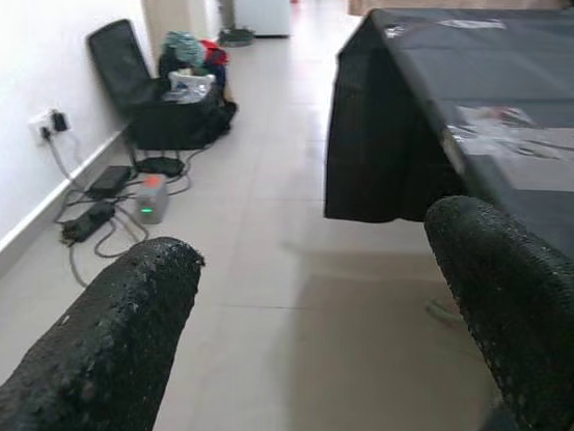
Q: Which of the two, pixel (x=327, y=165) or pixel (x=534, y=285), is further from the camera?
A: pixel (x=327, y=165)
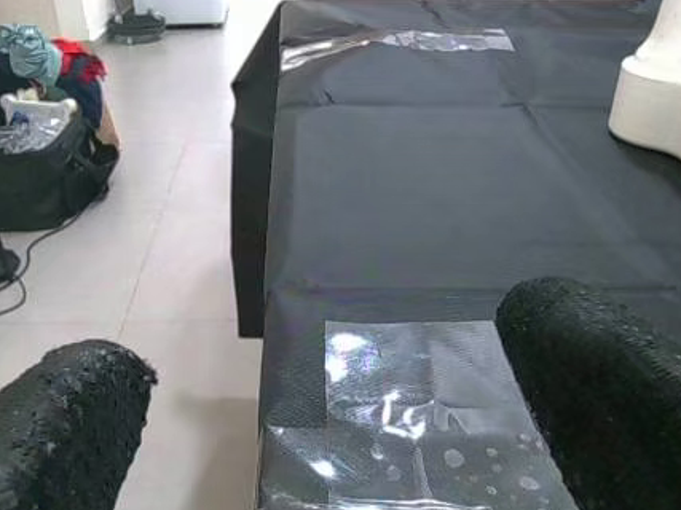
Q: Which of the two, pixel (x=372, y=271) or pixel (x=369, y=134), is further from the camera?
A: pixel (x=369, y=134)
